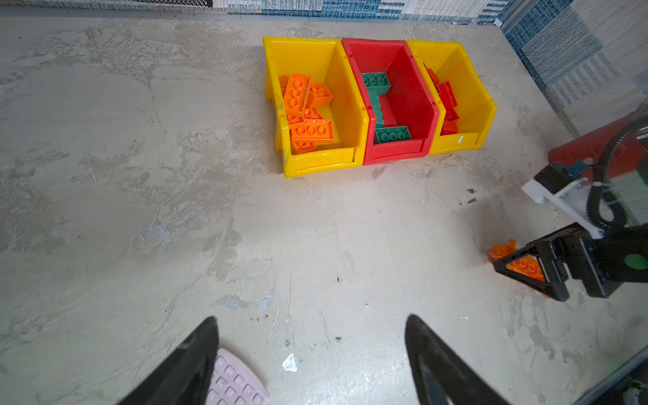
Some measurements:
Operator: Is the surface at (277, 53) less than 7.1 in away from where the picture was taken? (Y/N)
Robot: N
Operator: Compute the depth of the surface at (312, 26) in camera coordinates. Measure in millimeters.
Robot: 462 mm
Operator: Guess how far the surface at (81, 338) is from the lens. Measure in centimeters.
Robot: 23.2 cm
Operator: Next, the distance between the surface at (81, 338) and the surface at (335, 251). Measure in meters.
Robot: 0.289 m
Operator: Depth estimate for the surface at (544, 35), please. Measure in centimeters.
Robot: 59.2 cm
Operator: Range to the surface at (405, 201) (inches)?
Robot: 14.6 in
